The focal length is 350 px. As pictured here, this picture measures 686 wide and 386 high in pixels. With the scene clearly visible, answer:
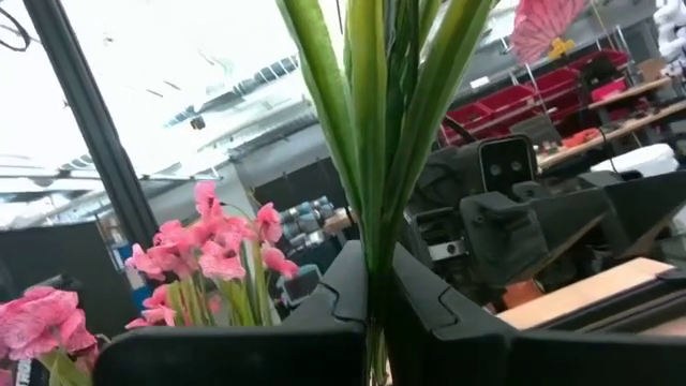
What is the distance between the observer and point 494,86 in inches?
164.16

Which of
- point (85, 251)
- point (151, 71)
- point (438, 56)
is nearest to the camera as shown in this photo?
point (438, 56)

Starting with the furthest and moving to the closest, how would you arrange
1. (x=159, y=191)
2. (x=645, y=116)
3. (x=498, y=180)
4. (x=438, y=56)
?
(x=159, y=191)
(x=645, y=116)
(x=498, y=180)
(x=438, y=56)

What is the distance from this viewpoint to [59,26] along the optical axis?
501mm

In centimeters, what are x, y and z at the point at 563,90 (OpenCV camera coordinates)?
(251.8, -120.1, 395.2)

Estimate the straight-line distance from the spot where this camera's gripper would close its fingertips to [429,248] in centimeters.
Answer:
13.1

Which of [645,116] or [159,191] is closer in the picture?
[645,116]

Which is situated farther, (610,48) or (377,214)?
(610,48)

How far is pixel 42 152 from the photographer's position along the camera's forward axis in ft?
11.498

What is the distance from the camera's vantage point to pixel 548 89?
3999 millimetres

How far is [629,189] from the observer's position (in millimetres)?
200

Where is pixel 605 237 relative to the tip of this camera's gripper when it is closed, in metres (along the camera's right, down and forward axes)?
(0.155, 0.009, 0.109)

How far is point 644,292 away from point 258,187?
4482mm

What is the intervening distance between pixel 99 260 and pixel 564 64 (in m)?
5.156

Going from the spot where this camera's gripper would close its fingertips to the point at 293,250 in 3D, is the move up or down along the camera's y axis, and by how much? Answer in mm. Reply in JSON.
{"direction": "down", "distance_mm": 403}

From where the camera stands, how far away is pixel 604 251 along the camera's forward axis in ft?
0.732

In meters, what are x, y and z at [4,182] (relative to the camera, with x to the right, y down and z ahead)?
(-3.417, -0.120, 3.442)

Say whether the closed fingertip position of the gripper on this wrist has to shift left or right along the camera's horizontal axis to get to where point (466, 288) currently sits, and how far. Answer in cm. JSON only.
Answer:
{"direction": "right", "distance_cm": 7.1}

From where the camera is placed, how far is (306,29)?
75 mm

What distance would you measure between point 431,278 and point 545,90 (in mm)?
4721

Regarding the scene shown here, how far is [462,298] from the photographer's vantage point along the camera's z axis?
0.225ft

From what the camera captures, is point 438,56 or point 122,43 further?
point 122,43

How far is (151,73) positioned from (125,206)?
140.09 inches

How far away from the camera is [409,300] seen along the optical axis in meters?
0.070

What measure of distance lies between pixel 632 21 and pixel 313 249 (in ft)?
15.344

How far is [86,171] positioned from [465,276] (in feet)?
15.148

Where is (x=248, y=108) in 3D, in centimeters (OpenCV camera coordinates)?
(-124.2, -110.3, 443.3)
